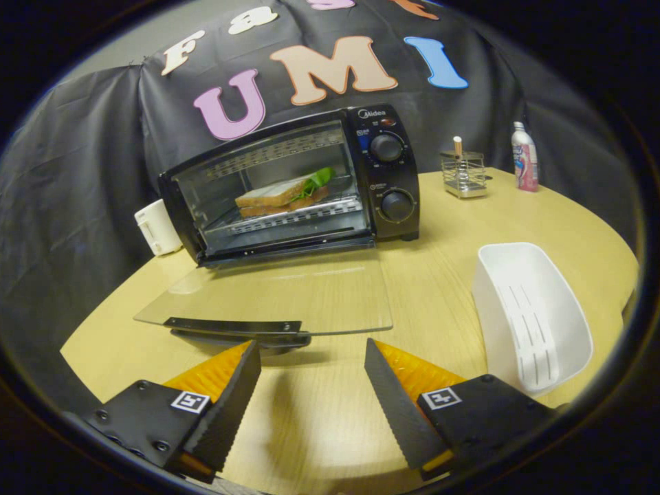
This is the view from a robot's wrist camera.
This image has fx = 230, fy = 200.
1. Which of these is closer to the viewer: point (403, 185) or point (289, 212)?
Point (403, 185)
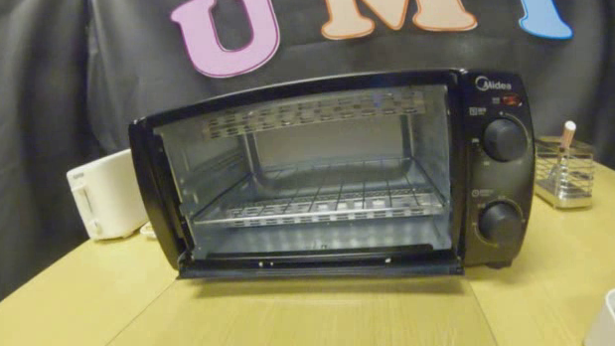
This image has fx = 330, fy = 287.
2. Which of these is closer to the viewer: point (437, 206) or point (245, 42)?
Point (437, 206)
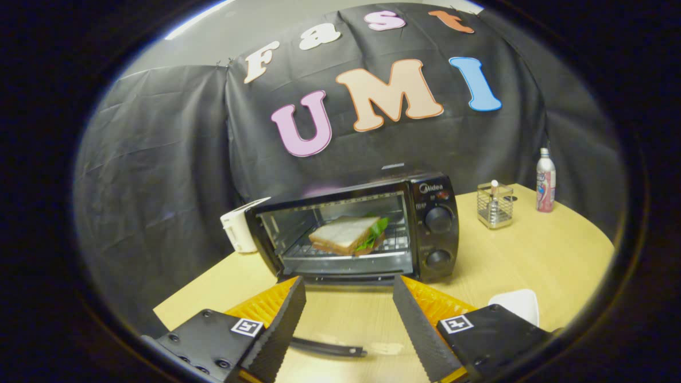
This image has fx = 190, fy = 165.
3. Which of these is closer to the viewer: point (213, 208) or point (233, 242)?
Point (233, 242)
